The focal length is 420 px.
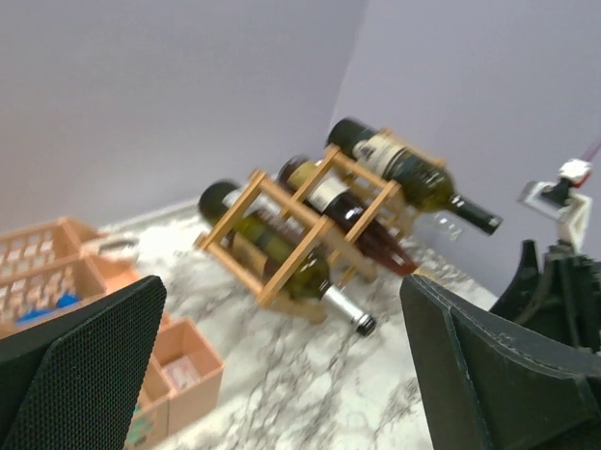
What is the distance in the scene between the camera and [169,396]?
0.428 meters

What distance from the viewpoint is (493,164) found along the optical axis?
2.626 ft

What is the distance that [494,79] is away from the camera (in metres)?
0.755

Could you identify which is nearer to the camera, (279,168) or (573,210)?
(573,210)

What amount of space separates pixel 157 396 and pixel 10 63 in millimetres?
425

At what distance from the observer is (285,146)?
3.164 feet

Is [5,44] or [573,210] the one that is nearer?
[573,210]

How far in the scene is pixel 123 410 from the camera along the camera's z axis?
0.114 metres

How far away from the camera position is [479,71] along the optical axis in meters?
0.769

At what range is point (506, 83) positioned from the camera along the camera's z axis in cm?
74.1

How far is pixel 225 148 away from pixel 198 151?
6.4 centimetres

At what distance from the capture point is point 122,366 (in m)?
0.113

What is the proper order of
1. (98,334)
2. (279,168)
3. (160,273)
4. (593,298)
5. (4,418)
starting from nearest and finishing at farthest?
(4,418)
(98,334)
(593,298)
(160,273)
(279,168)

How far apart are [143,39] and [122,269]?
327 millimetres

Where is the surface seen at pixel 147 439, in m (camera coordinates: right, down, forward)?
(-0.167, 0.234, 0.448)

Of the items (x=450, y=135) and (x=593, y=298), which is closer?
(x=593, y=298)

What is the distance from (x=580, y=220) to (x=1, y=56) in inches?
24.79

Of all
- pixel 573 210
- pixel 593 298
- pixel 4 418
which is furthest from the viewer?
pixel 573 210

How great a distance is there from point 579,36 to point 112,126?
0.736 metres

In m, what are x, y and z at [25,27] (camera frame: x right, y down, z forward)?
(-0.317, -0.228, 0.481)

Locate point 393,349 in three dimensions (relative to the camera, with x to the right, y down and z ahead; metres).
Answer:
(0.147, 0.197, 0.657)

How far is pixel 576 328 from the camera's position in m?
0.328

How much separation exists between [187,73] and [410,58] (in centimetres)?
45.5
